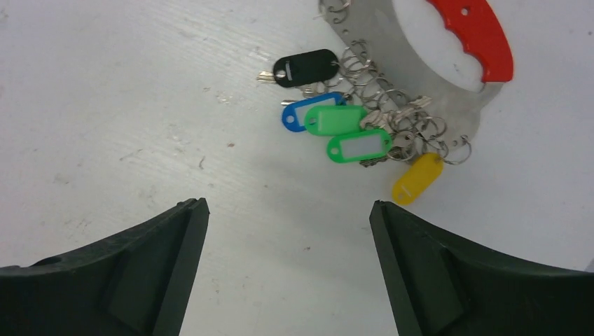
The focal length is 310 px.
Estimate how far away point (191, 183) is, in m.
0.25
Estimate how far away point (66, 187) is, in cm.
25.2
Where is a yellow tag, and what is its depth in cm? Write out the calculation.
Pixel: (424, 173)
Endpoints: (408, 170), (426, 188)
Size in the image = √((426 - 408)² + (188 - 170)²) = 25 px
Physical size ≈ 2.0 cm
Depth = focal length × physical size / size in the image = 310 × 2.0 / 25 = 24.8 cm
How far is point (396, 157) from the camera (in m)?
0.23
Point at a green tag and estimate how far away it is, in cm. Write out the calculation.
Pixel: (330, 120)
Endpoints: (305, 121), (360, 120)
Size in the image = √((360 - 305)² + (121 - 120)²) = 55 px
Physical size ≈ 4.1 cm
Depth = focal length × physical size / size in the image = 310 × 4.1 / 55 = 23.1 cm
